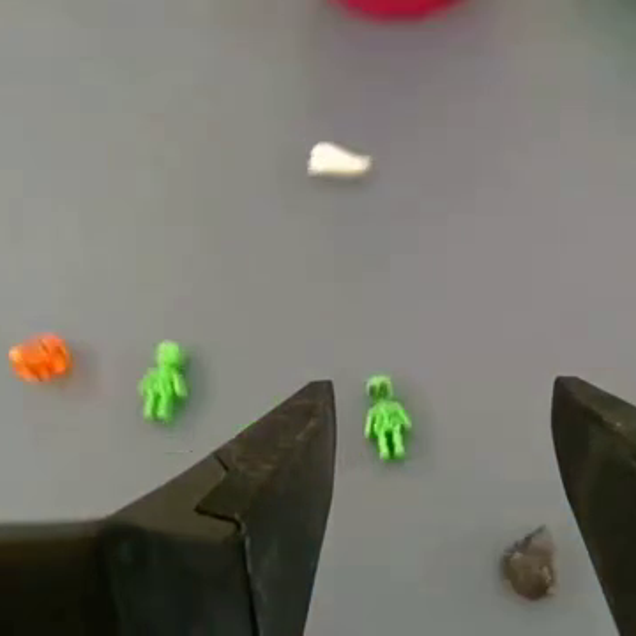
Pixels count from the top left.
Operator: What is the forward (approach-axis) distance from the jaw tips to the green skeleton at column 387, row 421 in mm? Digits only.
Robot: 112
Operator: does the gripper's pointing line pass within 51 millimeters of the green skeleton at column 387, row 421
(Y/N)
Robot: N
